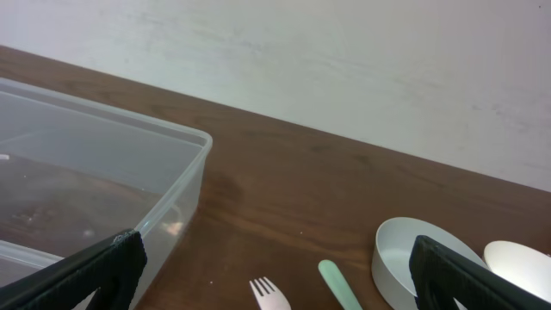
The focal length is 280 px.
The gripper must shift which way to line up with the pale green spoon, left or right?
right
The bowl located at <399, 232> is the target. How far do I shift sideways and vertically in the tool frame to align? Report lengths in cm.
15.1 right / 15.5 down
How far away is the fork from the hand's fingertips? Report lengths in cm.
19.2
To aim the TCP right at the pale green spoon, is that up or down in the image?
down
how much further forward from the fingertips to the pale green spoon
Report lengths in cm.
14.7
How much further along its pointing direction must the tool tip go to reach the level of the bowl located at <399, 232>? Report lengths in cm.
19.7
